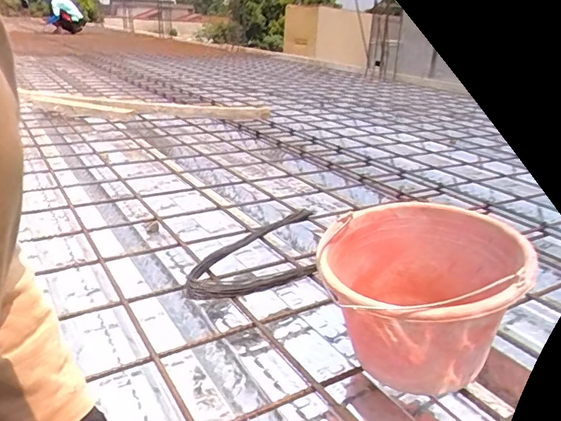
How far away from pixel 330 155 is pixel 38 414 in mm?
1530

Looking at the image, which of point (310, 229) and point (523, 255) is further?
point (310, 229)

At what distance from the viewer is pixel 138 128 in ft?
7.787

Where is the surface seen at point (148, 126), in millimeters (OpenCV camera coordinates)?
(-645, -410, 2346)

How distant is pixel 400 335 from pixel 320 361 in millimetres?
195

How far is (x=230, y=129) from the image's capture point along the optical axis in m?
2.237

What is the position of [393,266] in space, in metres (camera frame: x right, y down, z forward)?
(0.163, 0.081, 0.688)

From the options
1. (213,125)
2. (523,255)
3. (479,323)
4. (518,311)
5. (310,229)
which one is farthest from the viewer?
(213,125)

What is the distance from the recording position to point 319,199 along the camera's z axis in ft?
4.389

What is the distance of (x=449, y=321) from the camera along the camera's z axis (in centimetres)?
46.2

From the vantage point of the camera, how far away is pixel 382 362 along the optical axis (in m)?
0.545

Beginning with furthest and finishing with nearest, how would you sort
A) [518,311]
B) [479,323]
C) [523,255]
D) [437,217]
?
[518,311] → [437,217] → [523,255] → [479,323]

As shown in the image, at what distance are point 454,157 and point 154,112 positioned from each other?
143.9 cm

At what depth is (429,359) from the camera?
51.5 centimetres

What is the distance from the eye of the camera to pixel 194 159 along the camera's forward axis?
177.2 cm

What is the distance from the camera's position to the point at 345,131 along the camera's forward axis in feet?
6.842

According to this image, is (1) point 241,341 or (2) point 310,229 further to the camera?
(2) point 310,229

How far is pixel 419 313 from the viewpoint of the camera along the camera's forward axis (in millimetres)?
456

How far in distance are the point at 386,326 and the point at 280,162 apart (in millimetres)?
1434

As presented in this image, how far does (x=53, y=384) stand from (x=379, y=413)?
0.414m

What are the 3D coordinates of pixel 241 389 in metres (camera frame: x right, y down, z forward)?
(-0.053, 0.248, 0.663)

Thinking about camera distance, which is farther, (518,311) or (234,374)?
(518,311)

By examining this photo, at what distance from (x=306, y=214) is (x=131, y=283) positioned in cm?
41.5
